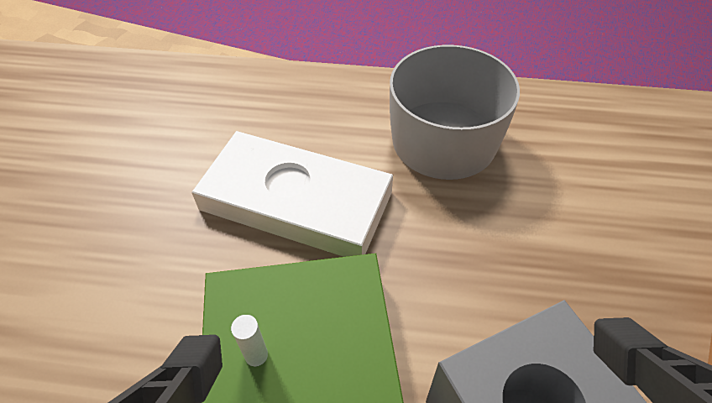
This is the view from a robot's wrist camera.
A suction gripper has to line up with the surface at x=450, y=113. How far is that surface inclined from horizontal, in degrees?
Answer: 0 degrees
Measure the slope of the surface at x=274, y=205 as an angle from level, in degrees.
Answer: 0 degrees
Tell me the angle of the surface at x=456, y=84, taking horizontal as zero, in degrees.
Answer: 85 degrees
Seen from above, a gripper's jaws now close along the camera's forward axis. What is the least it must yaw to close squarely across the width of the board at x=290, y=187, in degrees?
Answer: 21 degrees
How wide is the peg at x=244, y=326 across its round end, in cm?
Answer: 0.7 cm
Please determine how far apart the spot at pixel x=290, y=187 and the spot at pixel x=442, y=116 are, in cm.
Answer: 8.6 cm
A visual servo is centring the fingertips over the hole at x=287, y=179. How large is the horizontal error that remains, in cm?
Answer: 9.9 cm
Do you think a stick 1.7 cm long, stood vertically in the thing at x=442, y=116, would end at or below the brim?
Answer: Yes
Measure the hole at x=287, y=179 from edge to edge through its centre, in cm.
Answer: 1.9 cm
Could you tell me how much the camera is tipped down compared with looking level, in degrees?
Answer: 52 degrees
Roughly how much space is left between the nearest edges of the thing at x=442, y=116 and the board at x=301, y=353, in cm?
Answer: 5.4 cm
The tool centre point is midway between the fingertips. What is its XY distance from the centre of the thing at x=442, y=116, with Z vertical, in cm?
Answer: 12.8 cm
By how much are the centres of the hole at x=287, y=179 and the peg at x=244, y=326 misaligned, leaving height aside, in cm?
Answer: 7.6 cm
